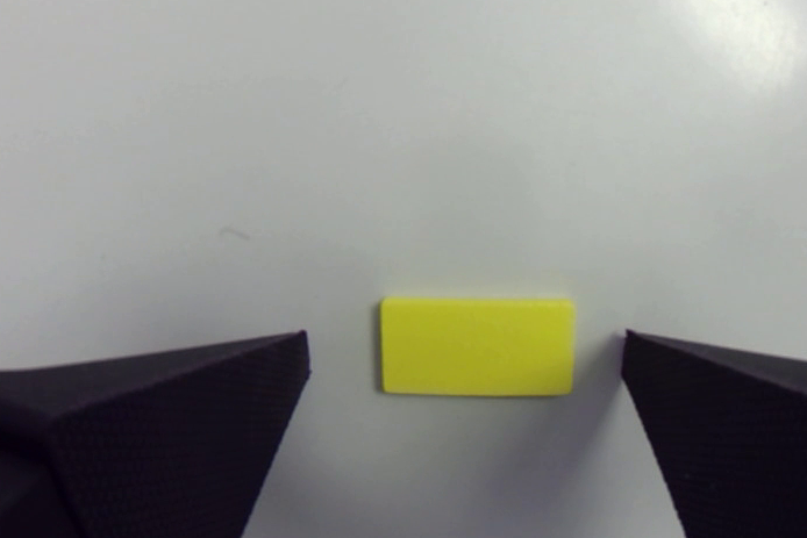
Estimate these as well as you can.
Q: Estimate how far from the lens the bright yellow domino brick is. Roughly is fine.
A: I'd say 4 in.
